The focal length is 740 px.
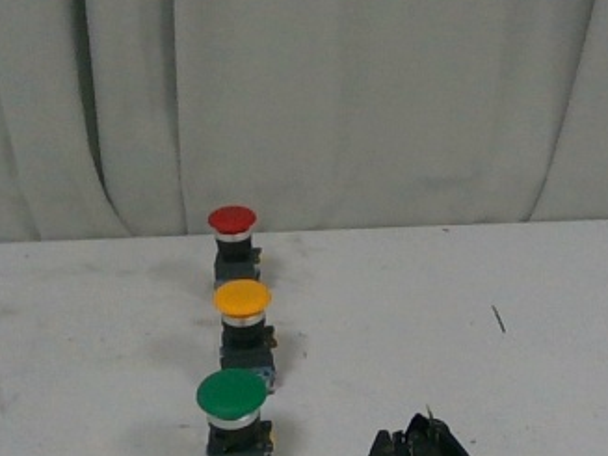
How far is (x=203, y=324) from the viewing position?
584mm

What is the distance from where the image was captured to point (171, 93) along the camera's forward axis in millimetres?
628

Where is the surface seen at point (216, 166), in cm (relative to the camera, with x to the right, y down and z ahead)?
(-7.8, -5.4, 66.7)

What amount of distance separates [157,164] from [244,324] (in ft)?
0.794

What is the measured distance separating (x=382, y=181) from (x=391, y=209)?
3.3 centimetres

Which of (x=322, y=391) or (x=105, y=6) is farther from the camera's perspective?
(x=105, y=6)

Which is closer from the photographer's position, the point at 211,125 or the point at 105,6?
the point at 105,6

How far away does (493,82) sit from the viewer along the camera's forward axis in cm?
63.5

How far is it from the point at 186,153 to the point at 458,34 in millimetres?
250

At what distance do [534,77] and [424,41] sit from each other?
0.338 ft

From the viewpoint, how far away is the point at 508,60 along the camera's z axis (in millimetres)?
627

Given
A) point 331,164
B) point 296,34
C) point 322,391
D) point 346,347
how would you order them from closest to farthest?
point 322,391, point 346,347, point 296,34, point 331,164

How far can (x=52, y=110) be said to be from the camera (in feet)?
2.054

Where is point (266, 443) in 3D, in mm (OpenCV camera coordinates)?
(-21, 121, 407)

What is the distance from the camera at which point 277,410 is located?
492 mm

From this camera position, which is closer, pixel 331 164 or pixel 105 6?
pixel 105 6

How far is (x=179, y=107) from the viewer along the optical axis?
630 mm

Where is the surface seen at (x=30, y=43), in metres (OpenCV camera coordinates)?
(-0.215, -0.144, 0.593)

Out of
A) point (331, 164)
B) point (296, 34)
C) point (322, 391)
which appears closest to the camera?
point (322, 391)

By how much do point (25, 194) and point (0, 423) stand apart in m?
0.252

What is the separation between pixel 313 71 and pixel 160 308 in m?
0.232

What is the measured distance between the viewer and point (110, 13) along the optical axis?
58.6 centimetres

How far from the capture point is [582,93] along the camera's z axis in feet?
2.098
